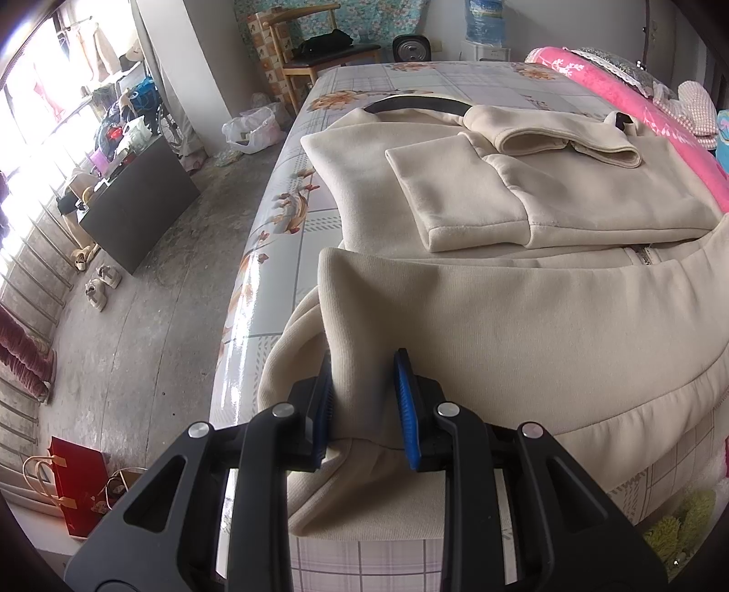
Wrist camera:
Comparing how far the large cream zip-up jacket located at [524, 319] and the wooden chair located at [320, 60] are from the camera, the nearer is the large cream zip-up jacket.
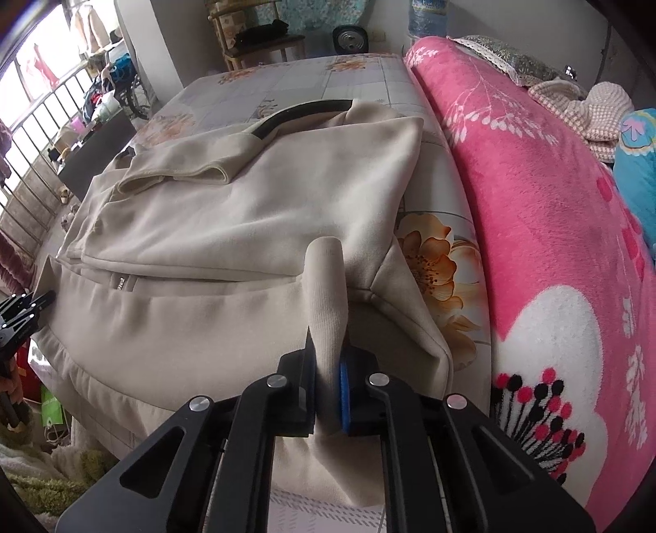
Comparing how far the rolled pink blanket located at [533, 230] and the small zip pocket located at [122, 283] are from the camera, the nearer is the rolled pink blanket.
